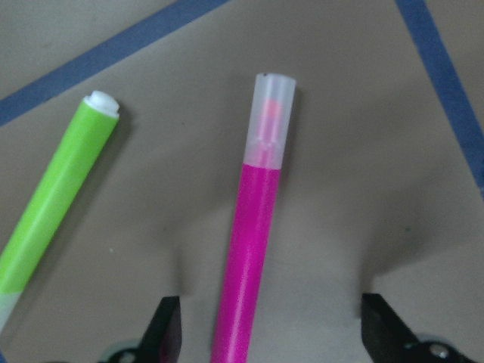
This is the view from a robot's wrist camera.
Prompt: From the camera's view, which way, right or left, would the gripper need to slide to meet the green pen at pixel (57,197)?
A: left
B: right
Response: A

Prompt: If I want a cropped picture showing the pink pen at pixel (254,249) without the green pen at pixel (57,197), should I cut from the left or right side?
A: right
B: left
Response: B

